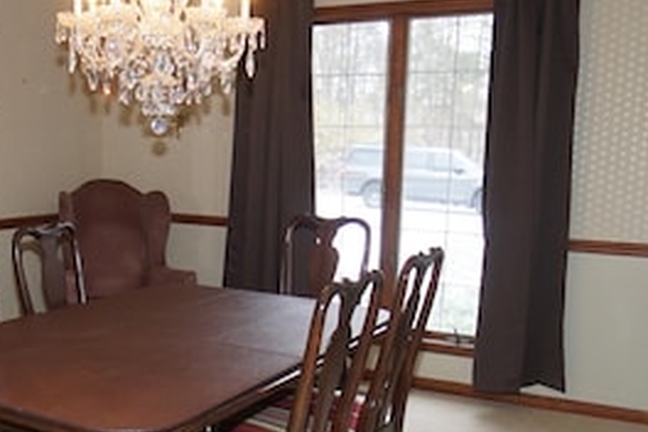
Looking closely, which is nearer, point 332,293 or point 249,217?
point 332,293

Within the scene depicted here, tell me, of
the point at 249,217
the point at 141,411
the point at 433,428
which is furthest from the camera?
the point at 249,217

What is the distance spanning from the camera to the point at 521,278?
174 inches

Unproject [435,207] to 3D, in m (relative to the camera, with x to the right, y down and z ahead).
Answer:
(0.58, -0.03, 4.79)

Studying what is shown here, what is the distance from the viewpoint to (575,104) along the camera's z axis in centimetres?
445

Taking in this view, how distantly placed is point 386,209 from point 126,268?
1.49m

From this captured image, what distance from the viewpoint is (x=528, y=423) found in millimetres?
4312

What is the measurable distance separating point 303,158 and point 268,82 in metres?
0.47

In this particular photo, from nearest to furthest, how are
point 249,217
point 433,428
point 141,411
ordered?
point 141,411 → point 433,428 → point 249,217

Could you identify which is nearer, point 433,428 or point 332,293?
point 332,293

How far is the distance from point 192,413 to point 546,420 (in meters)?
2.91

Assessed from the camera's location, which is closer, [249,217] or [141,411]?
[141,411]

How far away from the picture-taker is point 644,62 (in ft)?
14.3

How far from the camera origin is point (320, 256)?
11.8 feet

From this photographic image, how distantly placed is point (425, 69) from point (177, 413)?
10.7 ft

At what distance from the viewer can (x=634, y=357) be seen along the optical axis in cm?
443

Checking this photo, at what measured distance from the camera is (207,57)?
2.62 meters

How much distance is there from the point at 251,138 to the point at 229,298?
187cm

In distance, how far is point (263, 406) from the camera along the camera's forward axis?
110 inches

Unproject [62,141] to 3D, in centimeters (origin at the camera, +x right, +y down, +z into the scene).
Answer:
(-158, -46, 504)

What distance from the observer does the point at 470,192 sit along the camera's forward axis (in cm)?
472

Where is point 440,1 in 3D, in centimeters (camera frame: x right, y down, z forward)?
(57, -108, 468)

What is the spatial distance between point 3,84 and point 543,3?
2.78 meters
